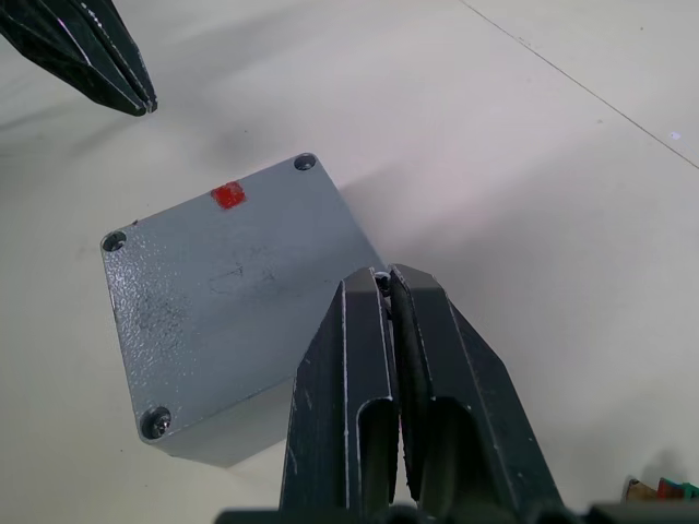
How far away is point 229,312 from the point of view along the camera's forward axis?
4.81 inches

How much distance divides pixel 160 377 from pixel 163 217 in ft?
0.184

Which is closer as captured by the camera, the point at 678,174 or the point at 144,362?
the point at 144,362

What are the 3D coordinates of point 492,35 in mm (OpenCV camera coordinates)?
(90, -143, 272)

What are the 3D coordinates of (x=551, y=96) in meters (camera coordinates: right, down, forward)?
(0.111, -0.090, 0.237)

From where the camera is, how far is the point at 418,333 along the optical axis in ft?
0.231

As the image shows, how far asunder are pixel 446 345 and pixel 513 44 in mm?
262

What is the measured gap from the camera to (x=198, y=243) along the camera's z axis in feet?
0.448

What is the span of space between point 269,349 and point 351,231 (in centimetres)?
4.5

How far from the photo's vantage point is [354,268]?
0.128m

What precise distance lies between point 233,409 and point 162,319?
0.034 m

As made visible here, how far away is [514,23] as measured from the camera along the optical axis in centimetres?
27.6

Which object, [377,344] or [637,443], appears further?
[637,443]

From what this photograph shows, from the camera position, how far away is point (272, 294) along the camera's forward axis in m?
0.125

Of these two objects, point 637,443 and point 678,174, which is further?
point 678,174

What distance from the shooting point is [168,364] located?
115mm

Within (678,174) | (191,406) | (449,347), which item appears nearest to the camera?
(449,347)

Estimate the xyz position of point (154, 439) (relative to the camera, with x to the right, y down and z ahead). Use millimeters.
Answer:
(-48, 44, 104)

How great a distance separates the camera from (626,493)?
13.3 cm

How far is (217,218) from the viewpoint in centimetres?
14.2

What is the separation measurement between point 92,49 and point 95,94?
15 millimetres

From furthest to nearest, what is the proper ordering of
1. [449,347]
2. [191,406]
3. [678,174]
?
[678,174], [191,406], [449,347]

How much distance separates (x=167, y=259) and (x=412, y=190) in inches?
4.66
